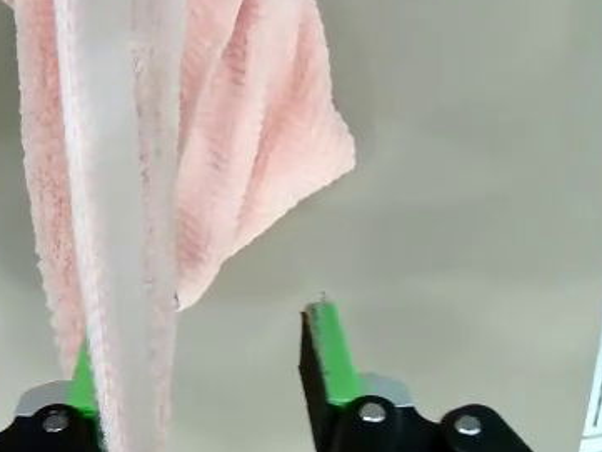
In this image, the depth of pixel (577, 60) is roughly 438 millimetres.
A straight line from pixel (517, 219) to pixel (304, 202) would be 174 millimetres long.
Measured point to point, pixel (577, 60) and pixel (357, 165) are 199 millimetres apart.
